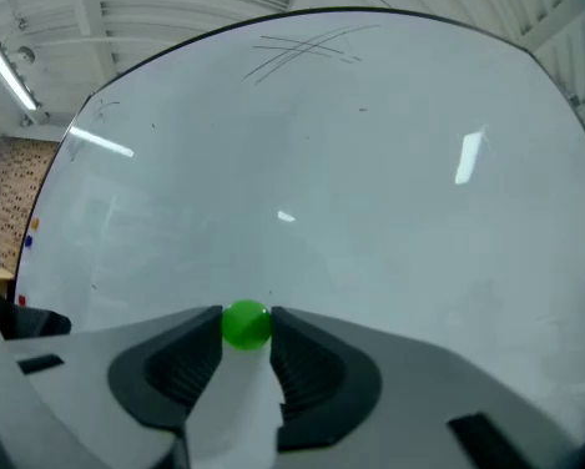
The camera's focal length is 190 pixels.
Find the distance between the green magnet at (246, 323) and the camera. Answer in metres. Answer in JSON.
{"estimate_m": 0.104}
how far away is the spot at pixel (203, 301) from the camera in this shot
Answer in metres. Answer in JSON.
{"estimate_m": 0.120}
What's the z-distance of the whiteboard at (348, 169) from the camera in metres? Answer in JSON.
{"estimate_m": 0.135}
